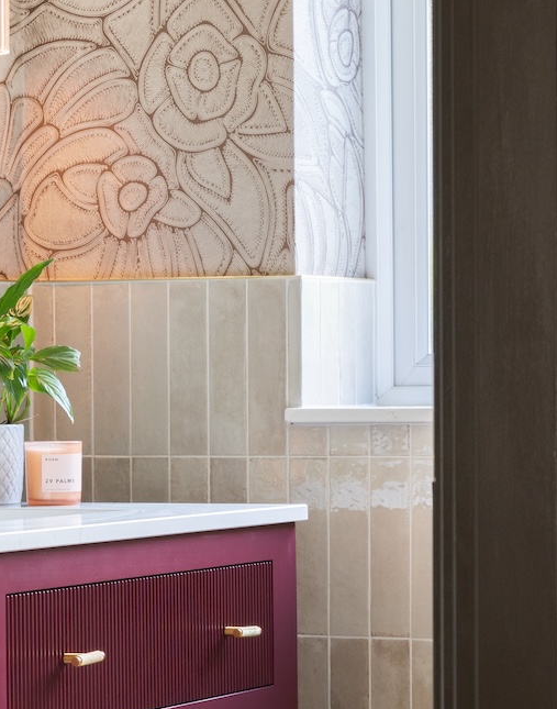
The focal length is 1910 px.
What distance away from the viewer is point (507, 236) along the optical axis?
1.40 meters

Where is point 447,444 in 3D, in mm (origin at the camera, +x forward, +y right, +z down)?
(1411, 124, 66)

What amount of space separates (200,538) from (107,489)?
57 cm

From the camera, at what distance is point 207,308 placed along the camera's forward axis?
3010 mm

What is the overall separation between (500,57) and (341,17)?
1776mm

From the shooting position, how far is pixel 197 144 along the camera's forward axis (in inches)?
120

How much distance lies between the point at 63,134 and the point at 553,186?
73.4 inches

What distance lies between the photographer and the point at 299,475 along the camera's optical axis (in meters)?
2.94

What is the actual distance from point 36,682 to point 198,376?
905 millimetres

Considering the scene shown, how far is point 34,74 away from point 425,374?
81 centimetres

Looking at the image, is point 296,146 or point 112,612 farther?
point 296,146

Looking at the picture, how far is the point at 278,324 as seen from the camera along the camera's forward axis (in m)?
2.96

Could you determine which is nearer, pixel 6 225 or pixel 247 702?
pixel 247 702

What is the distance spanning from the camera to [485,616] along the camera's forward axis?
55.0 inches

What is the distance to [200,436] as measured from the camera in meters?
3.01

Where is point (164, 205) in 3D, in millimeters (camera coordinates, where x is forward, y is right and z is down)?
(3079, -183, -239)

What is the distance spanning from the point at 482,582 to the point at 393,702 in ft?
4.99

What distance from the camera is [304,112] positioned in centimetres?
300

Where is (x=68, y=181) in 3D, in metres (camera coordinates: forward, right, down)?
(3.15, -0.34, -0.28)

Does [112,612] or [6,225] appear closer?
[112,612]

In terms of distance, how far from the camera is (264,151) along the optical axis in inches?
118
